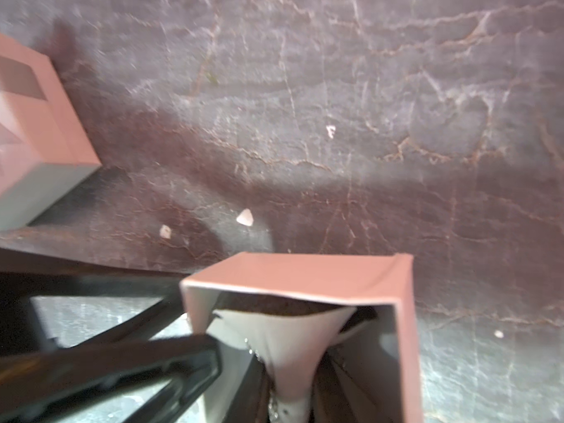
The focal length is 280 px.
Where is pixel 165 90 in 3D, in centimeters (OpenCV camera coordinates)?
(-6.4, -6.2, 15.2)

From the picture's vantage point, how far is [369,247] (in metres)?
0.133

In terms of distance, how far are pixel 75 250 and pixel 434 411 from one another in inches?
8.37

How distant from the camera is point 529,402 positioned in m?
0.123

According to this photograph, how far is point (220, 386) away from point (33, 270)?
79 mm

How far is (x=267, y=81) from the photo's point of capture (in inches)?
5.44

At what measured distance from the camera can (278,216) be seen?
0.142 m

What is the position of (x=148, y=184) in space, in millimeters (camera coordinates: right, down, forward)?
(-75, -15, 158)

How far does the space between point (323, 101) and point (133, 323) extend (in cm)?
12.8

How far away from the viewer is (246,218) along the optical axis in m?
0.146

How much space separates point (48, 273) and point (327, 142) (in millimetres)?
124

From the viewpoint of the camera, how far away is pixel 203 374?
0.095m

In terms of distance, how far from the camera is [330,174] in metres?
0.135

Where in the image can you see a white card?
(281, 345)

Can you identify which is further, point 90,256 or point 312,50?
point 90,256

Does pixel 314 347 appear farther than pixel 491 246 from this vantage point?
No

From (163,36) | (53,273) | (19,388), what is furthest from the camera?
(163,36)

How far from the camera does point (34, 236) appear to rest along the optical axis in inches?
7.09
